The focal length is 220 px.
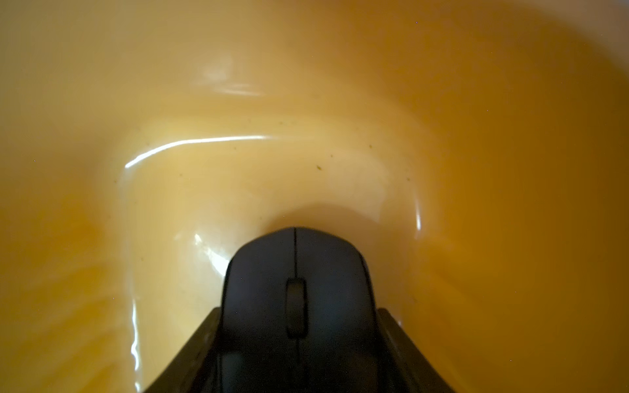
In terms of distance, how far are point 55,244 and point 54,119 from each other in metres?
0.045

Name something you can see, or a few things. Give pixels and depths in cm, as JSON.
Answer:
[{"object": "black mouse", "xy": [295, 271], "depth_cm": 8.0}]

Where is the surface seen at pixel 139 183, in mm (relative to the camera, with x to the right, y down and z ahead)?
(-76, -5, 102)

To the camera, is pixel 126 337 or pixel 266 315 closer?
pixel 266 315

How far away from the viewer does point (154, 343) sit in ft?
0.374

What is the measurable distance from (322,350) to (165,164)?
9.6cm

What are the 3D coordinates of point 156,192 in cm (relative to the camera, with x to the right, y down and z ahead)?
(-6.8, -0.2, 10.2)

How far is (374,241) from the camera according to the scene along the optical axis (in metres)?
0.102

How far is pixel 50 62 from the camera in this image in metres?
0.067

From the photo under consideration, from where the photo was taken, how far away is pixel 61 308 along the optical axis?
0.088 m

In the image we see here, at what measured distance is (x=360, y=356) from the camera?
0.072 m

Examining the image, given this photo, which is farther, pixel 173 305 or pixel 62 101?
pixel 173 305

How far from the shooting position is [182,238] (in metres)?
0.105

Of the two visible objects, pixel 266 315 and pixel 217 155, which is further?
pixel 217 155

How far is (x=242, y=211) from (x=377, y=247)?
6.4cm

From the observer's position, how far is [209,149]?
0.098 metres

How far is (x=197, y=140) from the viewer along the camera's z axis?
3.82 inches
